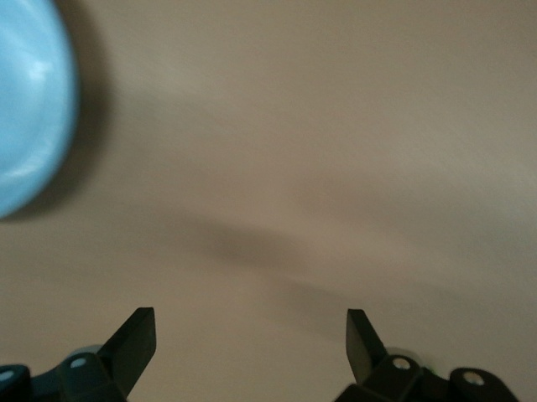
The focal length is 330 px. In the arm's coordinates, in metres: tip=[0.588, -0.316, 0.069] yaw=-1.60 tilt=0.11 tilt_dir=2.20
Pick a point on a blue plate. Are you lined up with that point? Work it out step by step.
Blue plate: at (38, 67)
Where the gripper would land: (265, 273)
Error right in the image ≈ -0.150 m
Error up in the image ≈ 0.149 m
Image right, in the arm's axes = (cos(yaw), sin(yaw)) = (cos(-1.60), sin(-1.60)) = (-0.029, -1.000)
Image up, in the arm's axes = (-sin(yaw), cos(yaw)) = (1.000, -0.029)
Move = error right × image right + error up × image up = -0.150 × (-0.029, -1.000) + 0.149 × (1.000, -0.029) = (0.153, 0.146) m
Goal = tip + move = (0.588, -0.316) + (0.153, 0.146) = (0.741, -0.170) m
Length of the move = √(0.153² + 0.146²) = 0.211 m
Lined up (within 0.02 m)? 0.211 ≥ 0.02, so no
